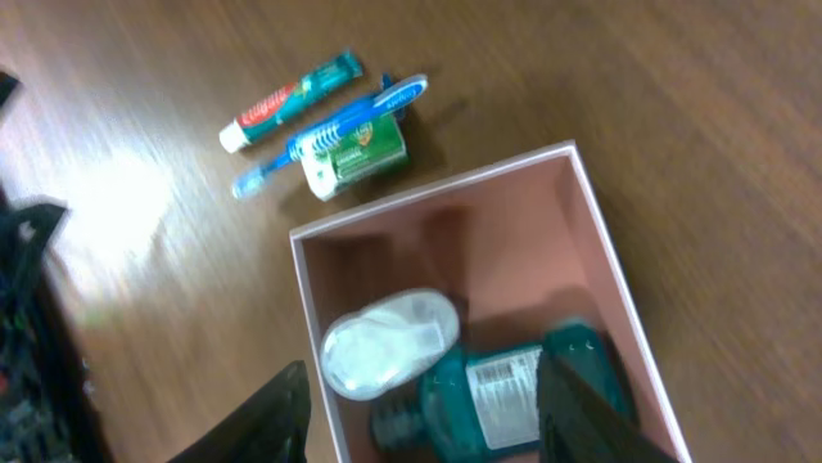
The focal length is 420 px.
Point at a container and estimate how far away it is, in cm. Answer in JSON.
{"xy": [492, 237], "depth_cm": 34.2}
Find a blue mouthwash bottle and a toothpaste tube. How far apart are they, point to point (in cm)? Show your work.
Blue mouthwash bottle: pixel (472, 413), depth ~ 29.2 cm
Toothpaste tube: pixel (301, 94), depth ~ 38.0 cm
Difference in the image plane ~ 29.0 cm
Depth difference = 38.0 - 29.2 = 8.8 cm
Distance = sqrt(difference in the image plane**2 + depth difference**2) = sqrt(29.0**2 + 8.8**2) = 30.3 cm
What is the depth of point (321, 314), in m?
0.282
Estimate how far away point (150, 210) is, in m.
0.417
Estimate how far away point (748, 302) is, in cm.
29.9
